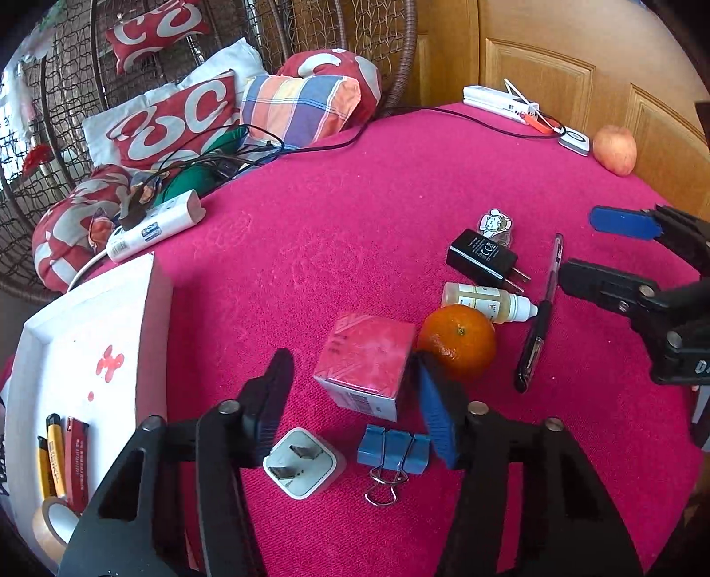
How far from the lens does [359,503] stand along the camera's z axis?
0.101 m

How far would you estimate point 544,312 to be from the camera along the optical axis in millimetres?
138

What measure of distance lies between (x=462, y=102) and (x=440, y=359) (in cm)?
56.5

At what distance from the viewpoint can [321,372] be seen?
0.102 meters

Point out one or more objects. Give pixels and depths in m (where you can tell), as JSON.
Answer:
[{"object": "white plug adapter", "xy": [304, 462], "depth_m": 0.093}, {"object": "apple", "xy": [615, 149]}, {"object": "pink box", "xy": [368, 360], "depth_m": 0.103}, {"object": "dropper bottle", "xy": [488, 302], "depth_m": 0.139}, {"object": "blue binder clip", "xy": [393, 451], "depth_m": 0.106}, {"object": "white tray", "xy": [151, 320], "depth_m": 0.147}]

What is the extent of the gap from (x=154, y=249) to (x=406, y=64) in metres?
0.488

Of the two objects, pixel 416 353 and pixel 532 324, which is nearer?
pixel 416 353

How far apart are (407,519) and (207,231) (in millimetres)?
286

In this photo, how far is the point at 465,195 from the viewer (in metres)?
0.231

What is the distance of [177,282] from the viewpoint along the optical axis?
20.7 cm

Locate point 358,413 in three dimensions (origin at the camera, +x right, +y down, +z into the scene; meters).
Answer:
(0.004, 0.063, 0.130)

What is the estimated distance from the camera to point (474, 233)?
0.558 feet

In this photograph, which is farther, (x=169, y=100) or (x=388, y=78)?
(x=169, y=100)

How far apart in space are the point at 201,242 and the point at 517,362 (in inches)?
10.95

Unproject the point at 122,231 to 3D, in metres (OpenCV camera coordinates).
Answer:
(-0.265, -0.068, 0.229)

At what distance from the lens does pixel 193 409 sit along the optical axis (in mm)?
136

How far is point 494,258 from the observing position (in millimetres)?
156
